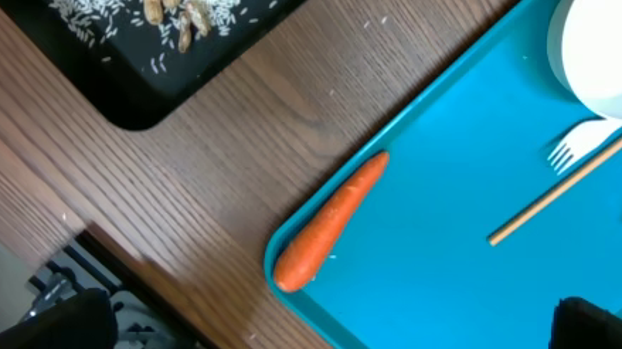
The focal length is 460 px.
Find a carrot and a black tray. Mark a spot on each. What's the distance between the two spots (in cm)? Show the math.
Carrot: at (299, 263), depth ≈ 36.0 cm
Black tray: at (136, 94), depth ≈ 34.3 cm
Difference in the image plane ≈ 17.7 cm
Depth difference = 36.0 − 34.3 = 1.7 cm
Total distance = √(difference in the image plane² + depth difference²) = √(17.7² + 1.7²) = 17.8 cm
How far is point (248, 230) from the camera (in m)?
0.38
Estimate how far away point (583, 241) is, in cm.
40.1
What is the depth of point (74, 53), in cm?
33.0
